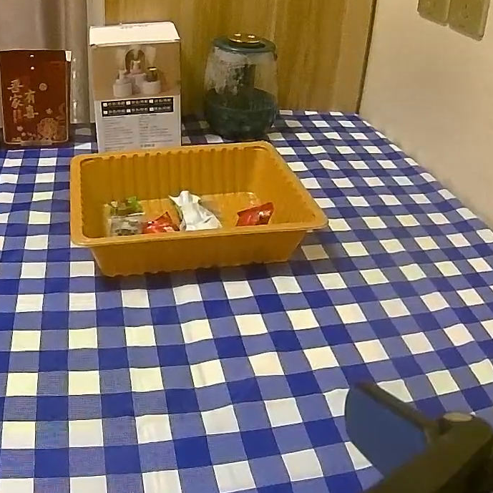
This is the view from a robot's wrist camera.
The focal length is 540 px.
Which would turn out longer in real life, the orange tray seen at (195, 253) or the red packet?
orange tray
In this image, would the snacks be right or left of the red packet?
right
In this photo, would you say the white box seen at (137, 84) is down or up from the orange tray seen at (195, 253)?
up
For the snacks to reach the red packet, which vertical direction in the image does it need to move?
up
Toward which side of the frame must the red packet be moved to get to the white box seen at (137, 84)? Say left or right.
right
